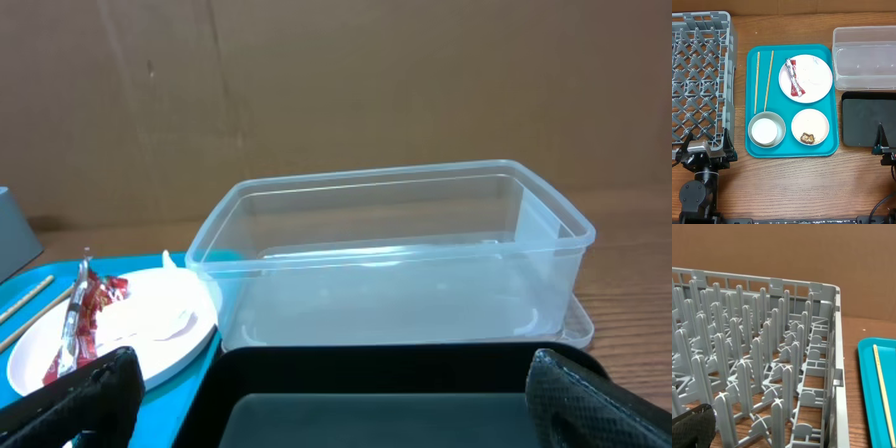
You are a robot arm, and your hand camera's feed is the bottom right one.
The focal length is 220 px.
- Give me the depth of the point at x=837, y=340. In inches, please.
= 11.0
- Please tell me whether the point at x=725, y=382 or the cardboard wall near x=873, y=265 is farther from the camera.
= cardboard wall near x=873, y=265
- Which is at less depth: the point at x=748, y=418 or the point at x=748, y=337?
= point at x=748, y=418
